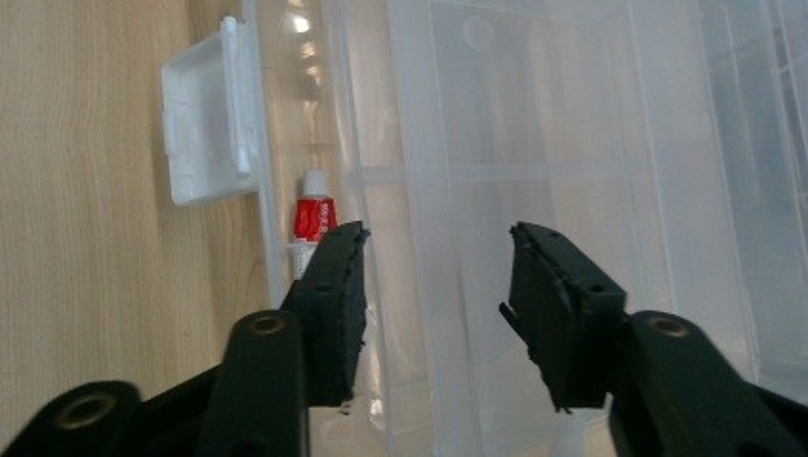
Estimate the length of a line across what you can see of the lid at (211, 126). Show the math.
Physical size ≈ 6.9 cm
Opposite edges: (209, 39), (214, 199)
Size in pixels = √((214 − 209)² + (199 − 39)²) = 160 px
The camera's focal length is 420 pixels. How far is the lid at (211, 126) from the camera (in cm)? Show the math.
Distance from the camera = focal length × physical size / size in pixels = 420 × 6.9 / 160 = 18.1 cm
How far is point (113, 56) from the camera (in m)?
0.226
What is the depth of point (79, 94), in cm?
21.7
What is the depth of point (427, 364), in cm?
26.4
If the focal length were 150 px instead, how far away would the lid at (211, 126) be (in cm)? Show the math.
Distance from the camera = focal length × physical size / size in pixels = 150 × 6.9 / 160 = 6.5 cm
